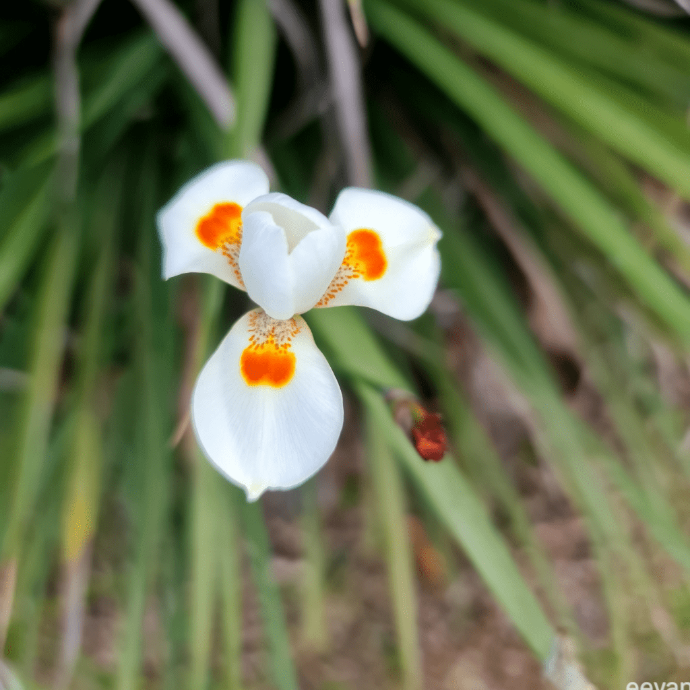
The z-distance from the camera to the white iris flower is 11.1 centimetres.
The z-distance from the camera to the white petal at (x=266, y=410) is 11.6 centimetres.
The z-distance from the camera to the spot at pixel (x=201, y=562) is 17.1 centimetres.
The z-distance from the camera to the spot at pixel (x=473, y=529) is 14.0 centimetres.
The z-distance from the camera to the spot at pixel (x=273, y=1) is 16.9 centimetres.
The z-distance from the camera to the spot at pixel (x=180, y=251) is 11.9 centimetres.
